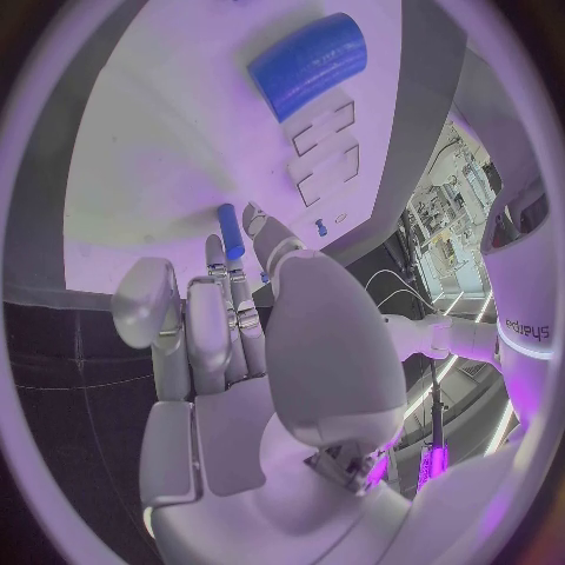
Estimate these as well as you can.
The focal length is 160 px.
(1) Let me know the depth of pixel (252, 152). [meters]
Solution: 0.111 meters
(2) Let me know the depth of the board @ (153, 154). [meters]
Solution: 0.075 meters
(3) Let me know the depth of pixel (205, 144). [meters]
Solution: 0.089 meters
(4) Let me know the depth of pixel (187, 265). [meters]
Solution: 0.198 meters
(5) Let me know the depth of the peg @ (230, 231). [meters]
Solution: 0.128 meters
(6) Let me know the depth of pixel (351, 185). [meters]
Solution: 0.191 meters
